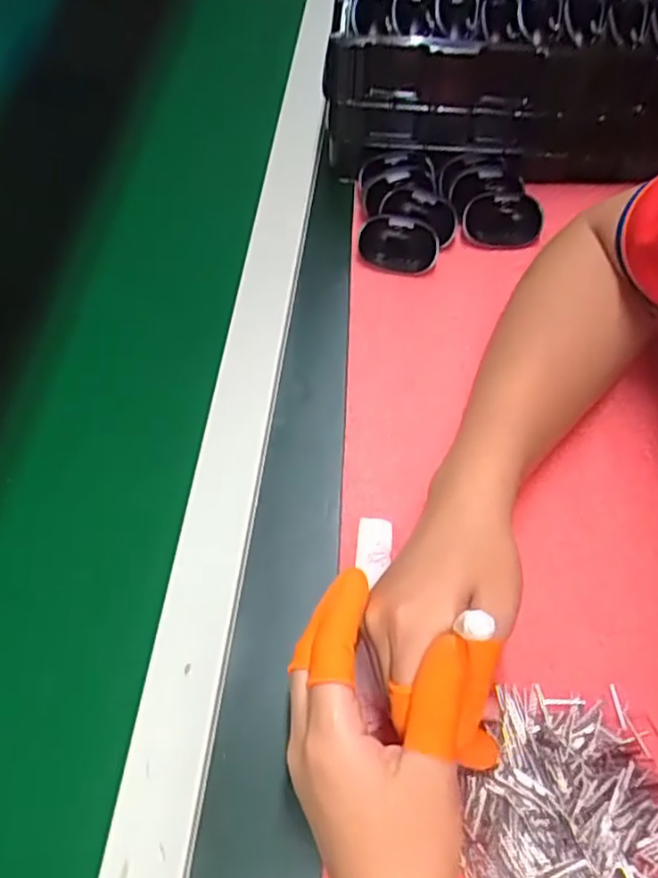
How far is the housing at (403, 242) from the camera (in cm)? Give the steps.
Endpoints: (357, 247), (439, 247)
Physical size: about 6.0 cm
Size in pixels = 439 - 357 = 82 px
Focal length: about 680 px
Depth = focal length * physical size / size in pixels = 680 * 6.0 / 82 = 49.8 cm
